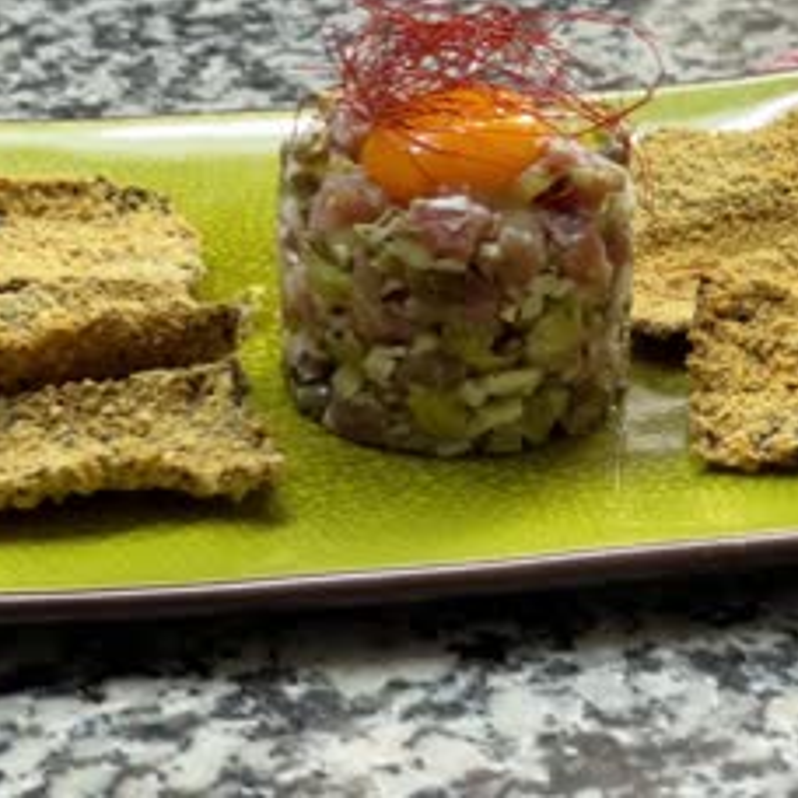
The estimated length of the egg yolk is 4.0 centimetres.
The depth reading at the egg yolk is 86.1 centimetres.
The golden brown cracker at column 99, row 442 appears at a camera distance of 83.5 centimetres.
